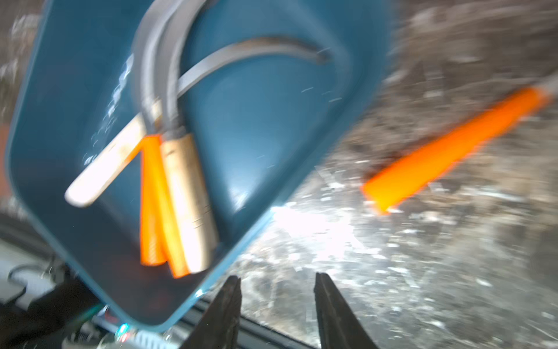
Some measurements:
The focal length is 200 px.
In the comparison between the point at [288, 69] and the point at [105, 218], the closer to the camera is the point at [288, 69].
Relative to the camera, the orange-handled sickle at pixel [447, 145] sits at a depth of 16.3cm.
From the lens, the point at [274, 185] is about 21.0cm away.
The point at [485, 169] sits 17.2cm from the camera.
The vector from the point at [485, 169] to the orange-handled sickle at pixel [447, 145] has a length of 4.7cm.
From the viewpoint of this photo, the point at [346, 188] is 20.1cm away.
